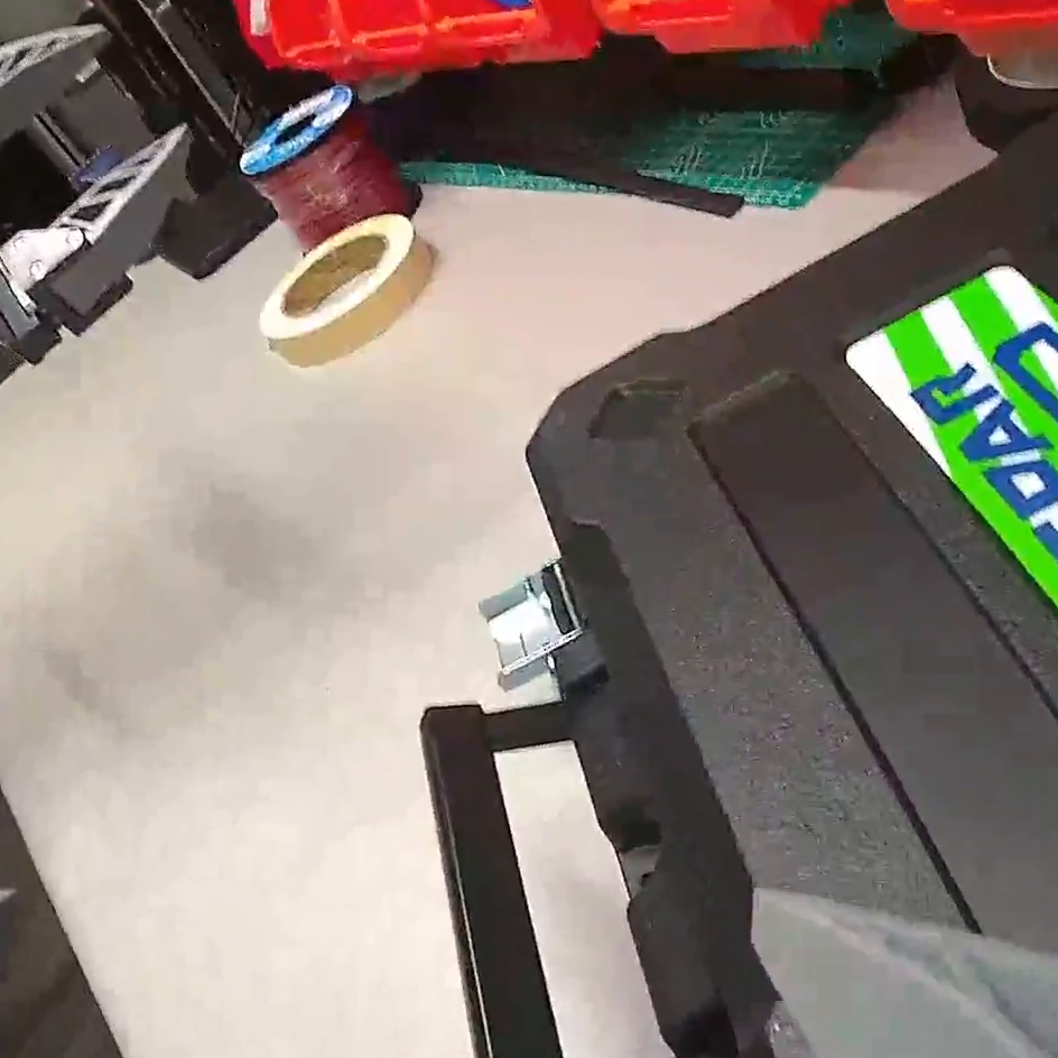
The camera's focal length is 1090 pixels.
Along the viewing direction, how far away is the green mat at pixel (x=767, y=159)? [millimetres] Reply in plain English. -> The distance from the camera to the green mat at pixel (x=767, y=159) comes out to 536mm.
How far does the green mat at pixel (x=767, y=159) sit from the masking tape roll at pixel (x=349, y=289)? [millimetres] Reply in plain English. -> distance from the masking tape roll at pixel (x=349, y=289) to the green mat at pixel (x=767, y=159) is roughly 279mm
